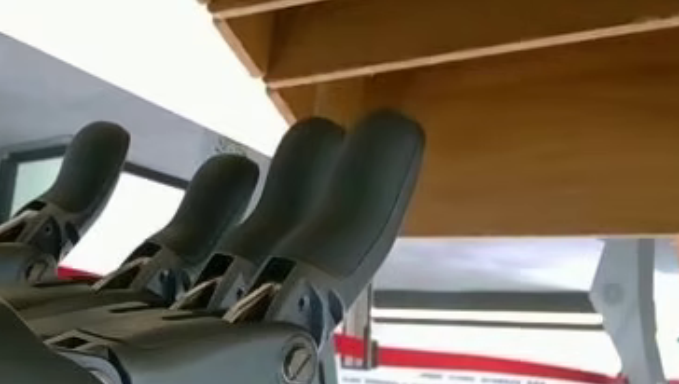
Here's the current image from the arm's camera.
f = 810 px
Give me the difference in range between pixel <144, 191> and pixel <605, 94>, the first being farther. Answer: around 352.5 centimeters
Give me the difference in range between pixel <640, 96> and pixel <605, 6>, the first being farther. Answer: around 4.4 centimeters
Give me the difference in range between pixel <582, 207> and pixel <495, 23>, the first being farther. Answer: around 3.3 centimeters
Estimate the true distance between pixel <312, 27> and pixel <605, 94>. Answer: around 7.5 centimeters
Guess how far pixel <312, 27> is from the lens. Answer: around 19.4 centimeters
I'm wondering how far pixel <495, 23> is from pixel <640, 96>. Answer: around 5.4 centimeters
